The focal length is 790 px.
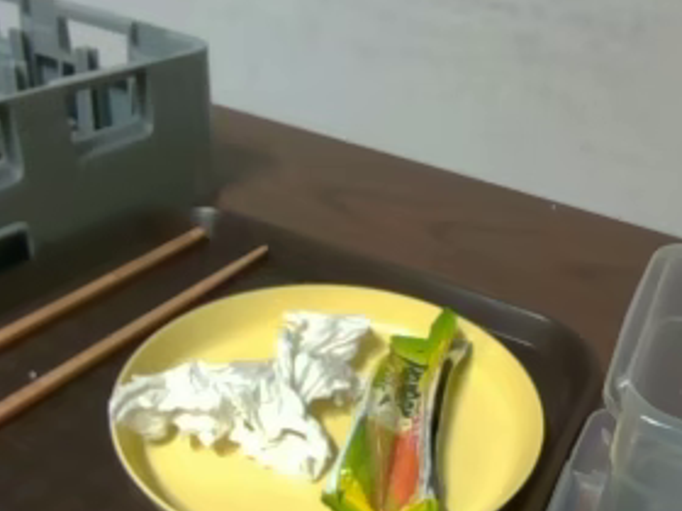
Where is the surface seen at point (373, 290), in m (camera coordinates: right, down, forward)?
(0.019, 0.019, 0.427)

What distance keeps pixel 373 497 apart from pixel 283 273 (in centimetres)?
19.8

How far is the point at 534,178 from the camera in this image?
0.613 metres

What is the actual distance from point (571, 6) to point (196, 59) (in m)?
0.258

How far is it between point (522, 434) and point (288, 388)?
0.105m

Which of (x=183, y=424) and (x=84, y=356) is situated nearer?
(x=183, y=424)

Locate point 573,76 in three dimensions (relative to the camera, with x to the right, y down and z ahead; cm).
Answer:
(17.1, -13.2, 56.9)

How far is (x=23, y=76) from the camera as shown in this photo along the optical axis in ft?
2.119

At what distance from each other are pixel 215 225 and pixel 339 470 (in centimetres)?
24.3

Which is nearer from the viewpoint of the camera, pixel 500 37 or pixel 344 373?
pixel 344 373

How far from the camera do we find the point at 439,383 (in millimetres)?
361

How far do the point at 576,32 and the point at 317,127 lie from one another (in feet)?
0.786

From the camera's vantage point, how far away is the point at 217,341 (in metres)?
0.403

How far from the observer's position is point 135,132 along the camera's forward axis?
50.6 cm

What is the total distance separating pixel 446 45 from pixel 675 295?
357 mm

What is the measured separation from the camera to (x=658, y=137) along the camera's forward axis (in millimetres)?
551

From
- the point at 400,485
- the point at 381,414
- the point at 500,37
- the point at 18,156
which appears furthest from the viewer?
the point at 500,37

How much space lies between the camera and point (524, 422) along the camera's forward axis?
0.348 m

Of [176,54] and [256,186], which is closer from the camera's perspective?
[176,54]

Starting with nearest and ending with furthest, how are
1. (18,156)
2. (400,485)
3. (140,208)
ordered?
(400,485) → (18,156) → (140,208)

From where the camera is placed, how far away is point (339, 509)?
0.303 m

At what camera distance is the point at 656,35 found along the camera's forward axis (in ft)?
1.734

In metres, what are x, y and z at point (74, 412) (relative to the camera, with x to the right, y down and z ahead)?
(-0.113, 0.069, 0.367)
